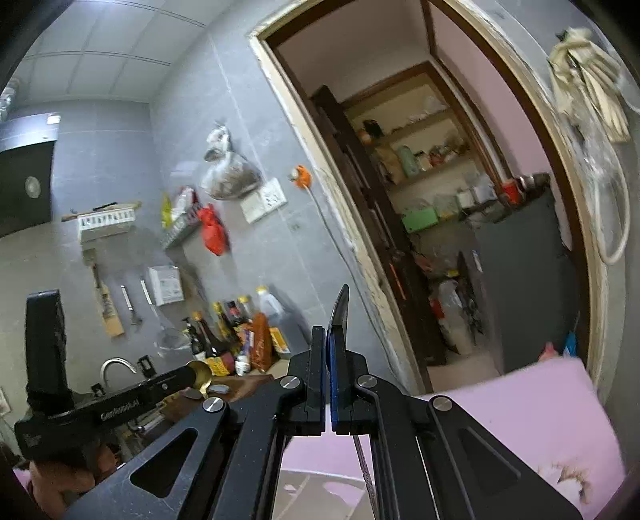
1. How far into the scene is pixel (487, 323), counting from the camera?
Approx. 1113mm.
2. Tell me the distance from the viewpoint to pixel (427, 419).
Approx. 61mm.
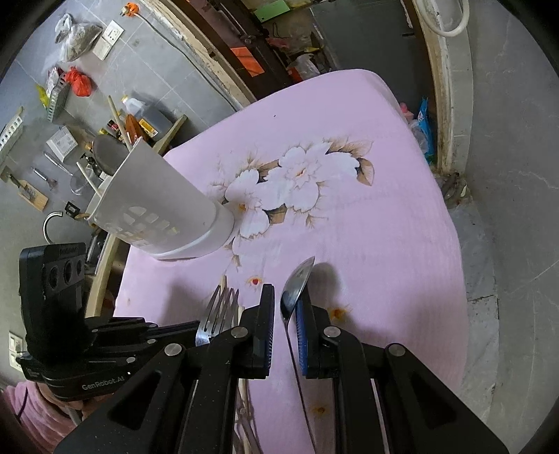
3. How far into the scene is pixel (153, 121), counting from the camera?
Approx. 612mm.
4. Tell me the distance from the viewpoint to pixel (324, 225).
Approx. 163mm.
